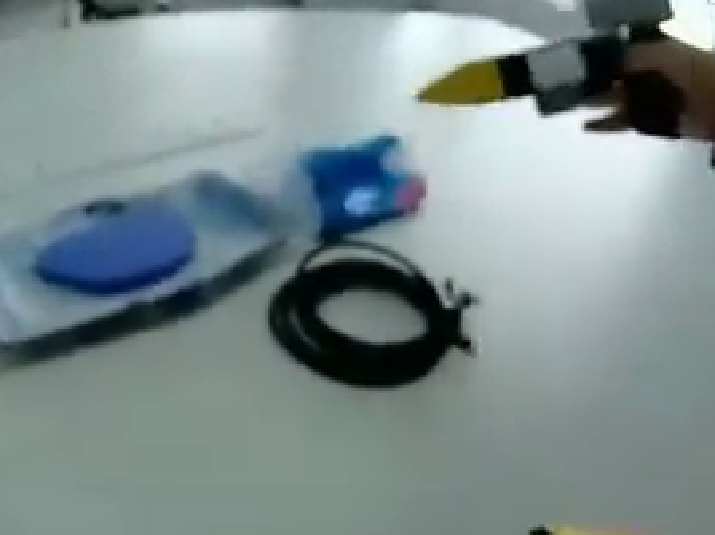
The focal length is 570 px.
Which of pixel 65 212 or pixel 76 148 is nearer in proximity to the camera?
pixel 65 212

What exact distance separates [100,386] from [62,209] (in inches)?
7.17

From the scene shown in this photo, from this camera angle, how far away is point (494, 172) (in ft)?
1.961

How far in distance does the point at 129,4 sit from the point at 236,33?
188.2 cm

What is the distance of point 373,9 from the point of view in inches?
60.90

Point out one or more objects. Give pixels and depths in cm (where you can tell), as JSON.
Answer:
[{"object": "black coiled cable", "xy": [368, 314]}, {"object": "blue packet", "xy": [357, 177], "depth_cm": 43.9}, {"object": "round white table", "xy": [202, 472], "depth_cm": 22.9}, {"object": "blue disc", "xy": [113, 250], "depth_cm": 32.7}]

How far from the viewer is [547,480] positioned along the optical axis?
27.2cm

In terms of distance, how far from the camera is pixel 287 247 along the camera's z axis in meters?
0.391

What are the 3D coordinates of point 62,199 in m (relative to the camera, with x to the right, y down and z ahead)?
(-0.220, -0.055, 0.387)

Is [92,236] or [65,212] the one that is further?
[65,212]

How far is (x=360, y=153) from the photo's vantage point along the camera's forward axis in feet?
1.461

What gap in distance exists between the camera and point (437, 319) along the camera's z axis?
0.342 m

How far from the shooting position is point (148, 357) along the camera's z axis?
277 millimetres

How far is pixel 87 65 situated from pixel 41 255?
0.495 metres

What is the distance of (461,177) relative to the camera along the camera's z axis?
0.563 metres

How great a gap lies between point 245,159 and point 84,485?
0.348m

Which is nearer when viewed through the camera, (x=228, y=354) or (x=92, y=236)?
(x=228, y=354)

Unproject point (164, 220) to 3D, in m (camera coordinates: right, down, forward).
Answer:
(-0.130, -0.033, 0.369)
